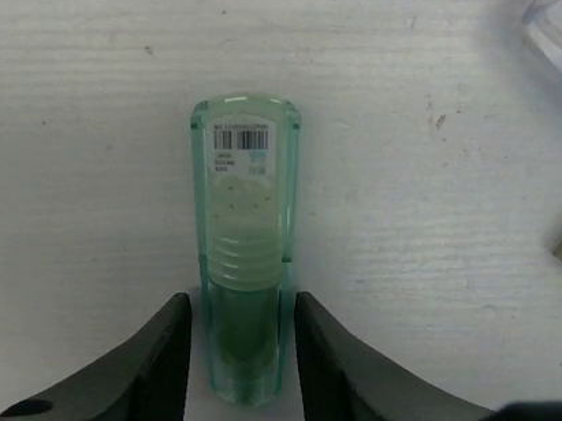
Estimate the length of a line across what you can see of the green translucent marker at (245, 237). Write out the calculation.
Physical size ≈ 8.3 cm
Endpoints: (245, 96), (245, 405)
Size in pixels = 405 − 96 = 309 px
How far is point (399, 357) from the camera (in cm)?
15.3
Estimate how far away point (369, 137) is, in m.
0.139
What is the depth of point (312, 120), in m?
0.139
